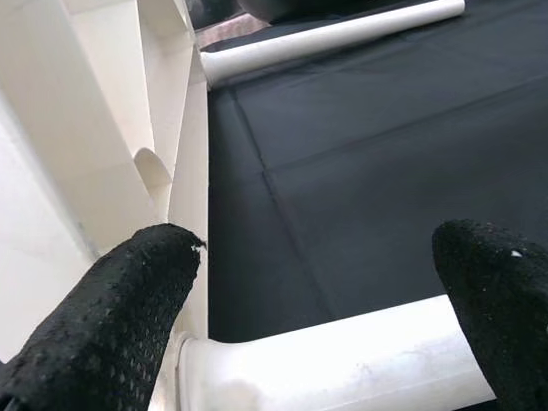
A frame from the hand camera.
Operator: Report the depth value at the leg at 359,373. [inches] A rough figure will do.
Robot: 5 in
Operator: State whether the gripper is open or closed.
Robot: The gripper is open, with a wide gap between its two fingers.
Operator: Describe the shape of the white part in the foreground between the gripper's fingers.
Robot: It is a long, rounded cylinder, like a tube.
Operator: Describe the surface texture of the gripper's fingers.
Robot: They look rough and bumpy, with small pale specks.
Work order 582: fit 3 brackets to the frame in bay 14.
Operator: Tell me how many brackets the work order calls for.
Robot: 3 brackets
